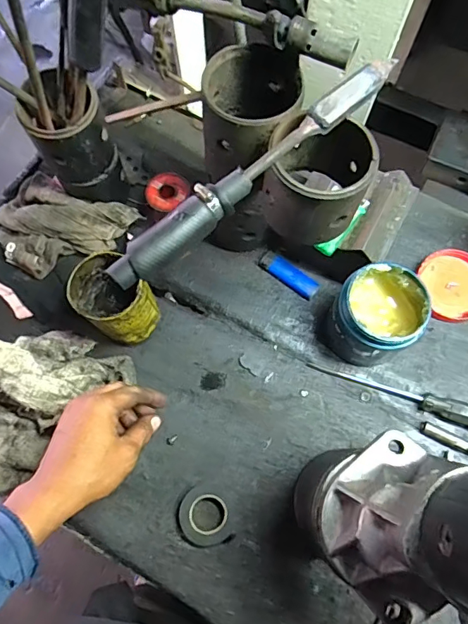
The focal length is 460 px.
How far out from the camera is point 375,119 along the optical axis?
1284 millimetres

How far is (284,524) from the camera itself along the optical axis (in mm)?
495

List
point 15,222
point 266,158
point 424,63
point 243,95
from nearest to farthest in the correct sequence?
point 266,158 < point 243,95 < point 15,222 < point 424,63

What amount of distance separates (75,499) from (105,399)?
0.289 feet

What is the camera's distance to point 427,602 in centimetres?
34.4

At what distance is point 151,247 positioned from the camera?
332mm

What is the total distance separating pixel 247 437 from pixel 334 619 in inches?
7.82

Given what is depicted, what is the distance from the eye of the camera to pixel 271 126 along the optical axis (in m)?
0.383

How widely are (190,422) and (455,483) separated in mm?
315

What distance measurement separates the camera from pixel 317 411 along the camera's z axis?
0.529 m

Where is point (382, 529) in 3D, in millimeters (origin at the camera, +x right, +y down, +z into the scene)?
(102, 149, 314)

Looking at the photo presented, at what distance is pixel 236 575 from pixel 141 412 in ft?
0.645

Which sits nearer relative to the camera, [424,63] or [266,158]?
[266,158]

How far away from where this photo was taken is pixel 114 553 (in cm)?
48.8

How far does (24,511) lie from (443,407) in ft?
1.410

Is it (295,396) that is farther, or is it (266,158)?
(295,396)

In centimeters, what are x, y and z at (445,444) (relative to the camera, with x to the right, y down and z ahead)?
(23.6, 14.8, 51.3)

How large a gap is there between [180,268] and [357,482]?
1.110ft

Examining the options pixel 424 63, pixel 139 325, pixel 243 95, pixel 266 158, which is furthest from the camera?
pixel 424 63

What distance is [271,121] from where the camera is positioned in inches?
15.02

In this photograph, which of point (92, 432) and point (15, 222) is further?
point (15, 222)

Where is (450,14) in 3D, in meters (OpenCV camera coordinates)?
(0.921, -1.262, 1.951)

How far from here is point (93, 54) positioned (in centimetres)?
38.2
